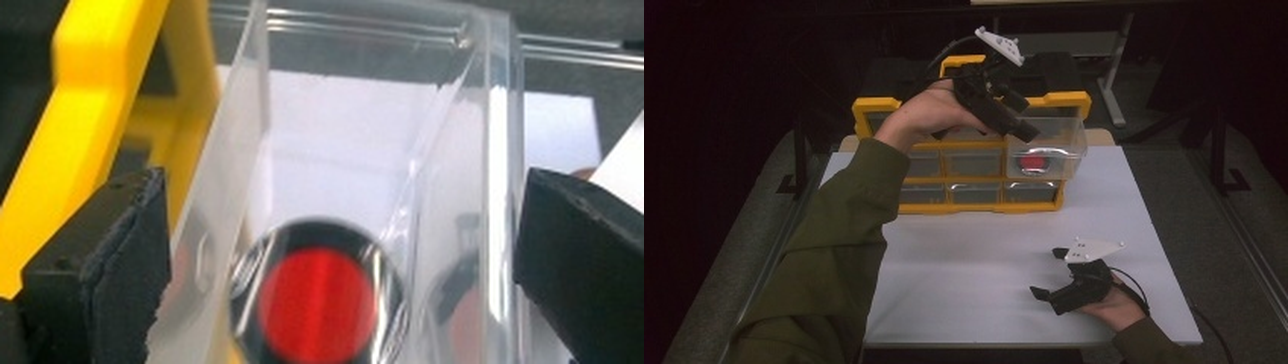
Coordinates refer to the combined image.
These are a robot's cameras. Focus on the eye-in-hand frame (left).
Which is closer to where the photo was taken from, pixel <78, 40> or pixel <615, 60>?

pixel <78, 40>

Pixel <562, 23> and pixel <85, 136>: distance? A rough figure will do.

around 62in

Seen from the camera, which is farther off, pixel <498, 3> or pixel <620, 153>?

pixel <498, 3>

